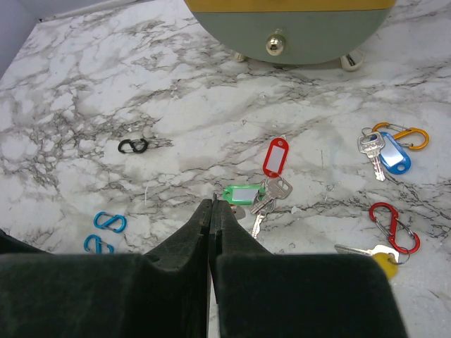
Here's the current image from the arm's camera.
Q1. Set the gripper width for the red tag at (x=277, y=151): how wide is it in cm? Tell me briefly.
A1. Just about 2.1 cm.

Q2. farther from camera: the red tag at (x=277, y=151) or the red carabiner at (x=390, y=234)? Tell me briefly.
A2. That's the red tag.

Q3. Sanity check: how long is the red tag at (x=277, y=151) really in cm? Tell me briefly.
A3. It measures roughly 4.9 cm.

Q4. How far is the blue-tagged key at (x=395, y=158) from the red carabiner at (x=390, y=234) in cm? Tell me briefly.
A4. The distance is about 7.6 cm.

